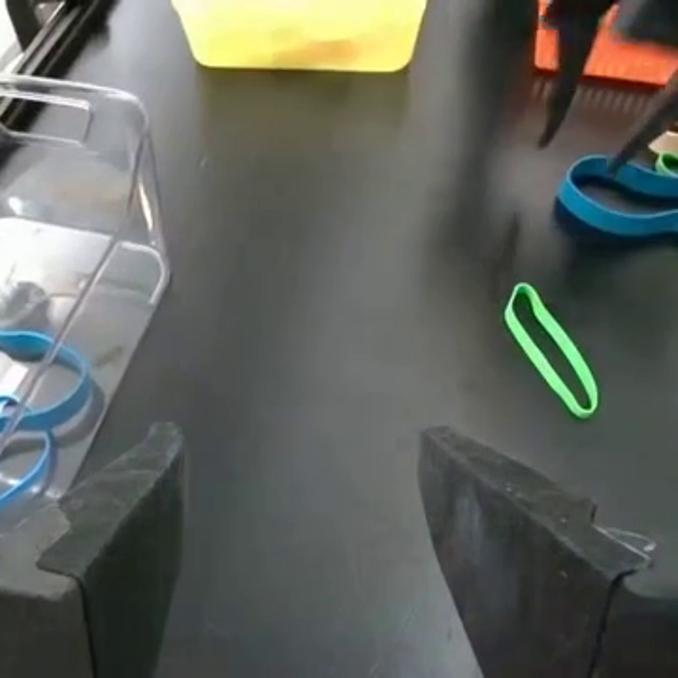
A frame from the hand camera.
How far forward of the tool tip is the yellow basket @ x=247, y=34, along the tool axis?
1: 138.5 centimeters
2: 61.3 centimeters
3: 40.8 centimeters
4: 92.1 centimeters
3
Say how far the tool tip is from the orange basket @ x=624, y=63.
1: 44.6 centimeters
2: 26.7 centimeters
1
To center the yellow basket @ x=247, y=34 on the gripper's axis, what sideways and vertical motion is required?
1: left: 1.4 centimeters, up: 11.8 centimeters
2: left: 1.4 centimeters, down: 11.8 centimeters
1
